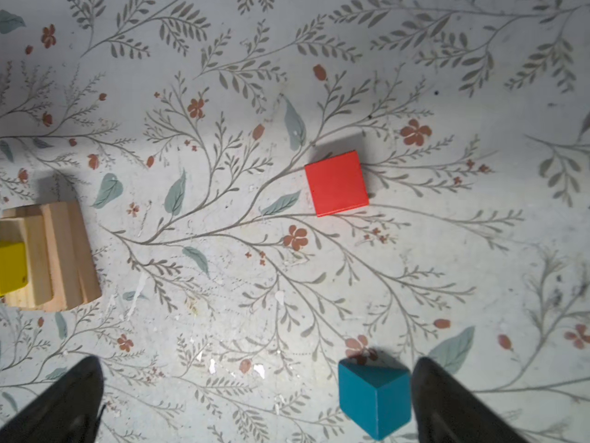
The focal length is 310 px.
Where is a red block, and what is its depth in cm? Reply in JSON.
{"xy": [336, 183], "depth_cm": 17.6}
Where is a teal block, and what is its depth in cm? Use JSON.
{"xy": [373, 389], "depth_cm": 17.5}
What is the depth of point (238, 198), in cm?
21.1
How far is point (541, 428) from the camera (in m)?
0.168
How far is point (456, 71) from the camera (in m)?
0.167
